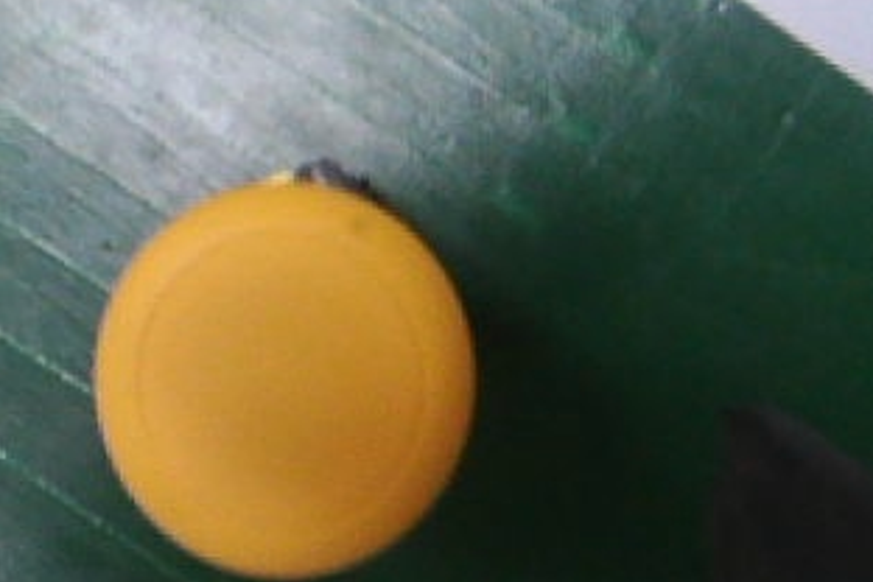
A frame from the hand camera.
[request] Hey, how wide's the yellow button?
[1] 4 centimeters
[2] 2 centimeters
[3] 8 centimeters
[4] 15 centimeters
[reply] [1]
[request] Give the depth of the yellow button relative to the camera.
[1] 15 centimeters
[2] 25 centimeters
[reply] [1]
